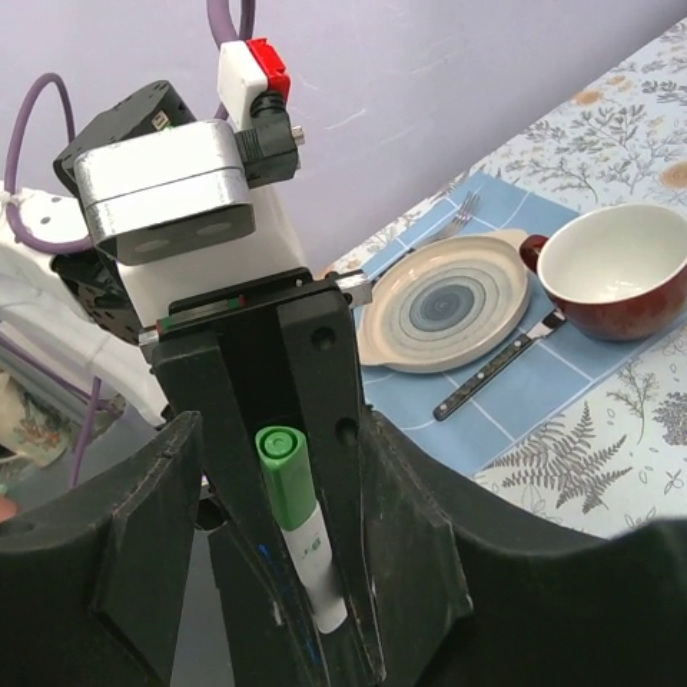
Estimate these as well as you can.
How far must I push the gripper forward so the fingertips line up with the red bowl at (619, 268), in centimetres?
about 28.3 centimetres

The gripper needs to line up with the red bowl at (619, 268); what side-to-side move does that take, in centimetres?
right by 28.7 centimetres

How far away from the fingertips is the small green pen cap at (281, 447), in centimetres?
about 1.6 centimetres

